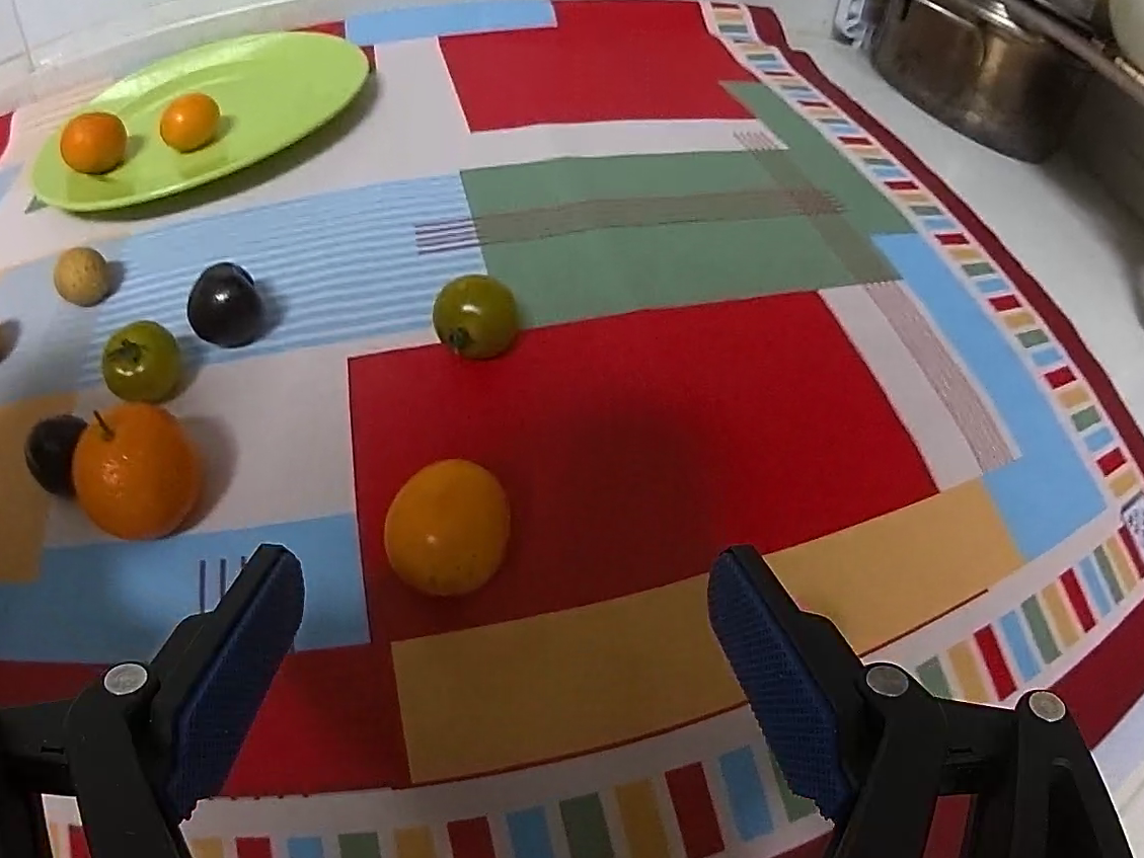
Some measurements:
The span of the yellow-orange fruit from edge to edge is 31mm.
Weighing the yellow-orange fruit against the steel pot for camera distance, the nearer is the yellow-orange fruit.
Measured from the camera, the green plate is 337mm away.
